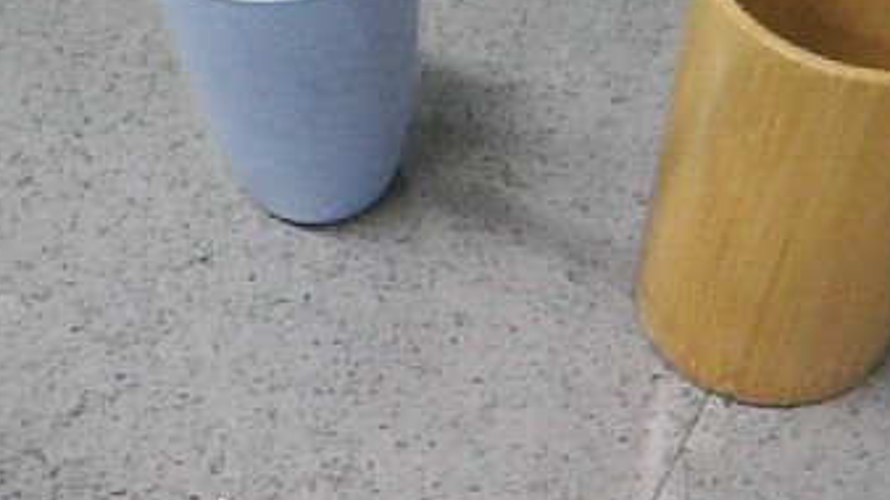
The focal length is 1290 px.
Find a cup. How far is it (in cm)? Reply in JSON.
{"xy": [298, 67], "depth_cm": 35.5}
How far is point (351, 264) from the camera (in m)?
0.421
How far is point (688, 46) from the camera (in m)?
0.317
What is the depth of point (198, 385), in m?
0.397
